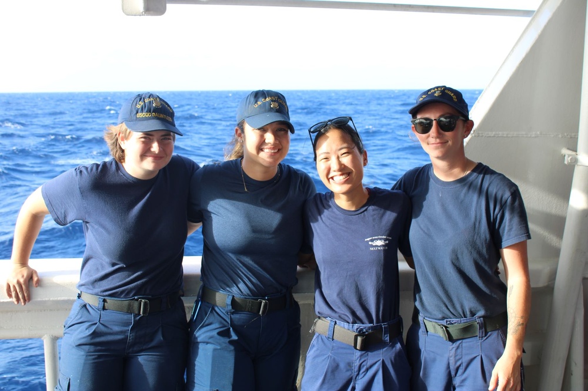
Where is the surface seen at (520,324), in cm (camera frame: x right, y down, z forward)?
(85, 49, 200)

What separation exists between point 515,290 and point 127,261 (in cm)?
157

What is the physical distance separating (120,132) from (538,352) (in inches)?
95.4

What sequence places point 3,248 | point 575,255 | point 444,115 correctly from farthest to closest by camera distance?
point 3,248 → point 575,255 → point 444,115

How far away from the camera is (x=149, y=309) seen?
7.37 ft

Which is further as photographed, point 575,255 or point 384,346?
point 575,255

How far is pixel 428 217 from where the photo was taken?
213 centimetres

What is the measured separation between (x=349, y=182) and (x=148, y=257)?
3.01 feet

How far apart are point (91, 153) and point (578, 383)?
13643 millimetres

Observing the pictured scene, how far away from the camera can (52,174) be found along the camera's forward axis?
11492mm

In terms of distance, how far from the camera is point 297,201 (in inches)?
92.7

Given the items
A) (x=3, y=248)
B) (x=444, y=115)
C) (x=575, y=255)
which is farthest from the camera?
(x=3, y=248)

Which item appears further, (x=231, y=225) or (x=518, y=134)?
(x=518, y=134)

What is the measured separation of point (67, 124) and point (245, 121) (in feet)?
69.3

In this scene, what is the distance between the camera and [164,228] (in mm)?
2299

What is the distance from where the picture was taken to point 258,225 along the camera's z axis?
2.27m

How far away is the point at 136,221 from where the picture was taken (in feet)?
7.38

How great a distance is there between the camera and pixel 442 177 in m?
2.13

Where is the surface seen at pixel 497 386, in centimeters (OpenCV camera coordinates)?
(76, 71, 198)

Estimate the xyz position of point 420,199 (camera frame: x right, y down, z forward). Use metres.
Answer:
(0.52, 0.02, 2.19)

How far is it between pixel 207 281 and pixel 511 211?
1293 millimetres

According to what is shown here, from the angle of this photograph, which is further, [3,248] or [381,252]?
[3,248]

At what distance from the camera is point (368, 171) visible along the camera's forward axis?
12156 millimetres
